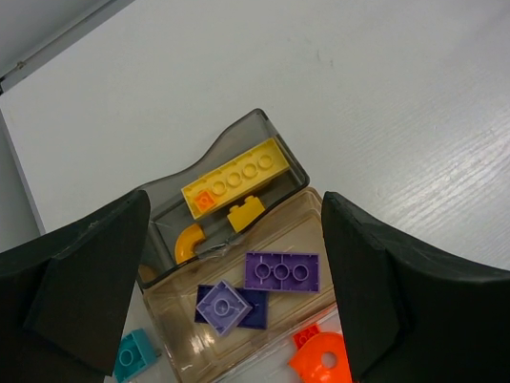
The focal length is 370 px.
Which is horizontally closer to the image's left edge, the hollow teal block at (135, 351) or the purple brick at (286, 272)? the hollow teal block
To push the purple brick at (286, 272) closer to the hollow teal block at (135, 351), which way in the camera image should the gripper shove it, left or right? left
